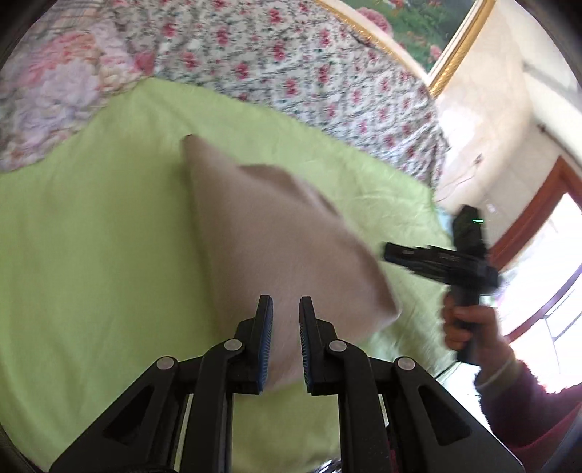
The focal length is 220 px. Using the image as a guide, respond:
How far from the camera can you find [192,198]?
0.293m

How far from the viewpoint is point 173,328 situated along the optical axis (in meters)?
0.177

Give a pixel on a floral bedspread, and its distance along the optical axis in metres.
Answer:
[291, 69], 0.488 metres

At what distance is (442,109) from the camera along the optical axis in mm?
878

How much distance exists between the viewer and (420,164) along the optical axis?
89.8cm

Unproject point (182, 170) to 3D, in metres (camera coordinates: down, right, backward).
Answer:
(-0.116, -0.168, -0.319)

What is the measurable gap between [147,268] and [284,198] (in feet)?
0.628

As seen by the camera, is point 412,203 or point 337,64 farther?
point 412,203

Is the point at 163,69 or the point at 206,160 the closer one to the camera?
the point at 206,160

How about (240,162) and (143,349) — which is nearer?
(143,349)

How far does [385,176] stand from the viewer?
773mm

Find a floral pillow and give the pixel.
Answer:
[55,91]

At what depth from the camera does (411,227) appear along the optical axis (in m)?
0.637

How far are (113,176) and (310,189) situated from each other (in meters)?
0.315

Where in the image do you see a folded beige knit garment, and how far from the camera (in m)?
(276,237), 0.238 m

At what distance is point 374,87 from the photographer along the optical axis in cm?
60.1

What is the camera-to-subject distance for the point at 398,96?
2.157 feet

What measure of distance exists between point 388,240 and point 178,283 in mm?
481

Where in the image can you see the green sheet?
(91,255)

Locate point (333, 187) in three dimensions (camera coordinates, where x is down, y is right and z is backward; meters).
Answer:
(-0.144, 0.120, -0.554)

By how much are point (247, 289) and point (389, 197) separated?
2.198 ft
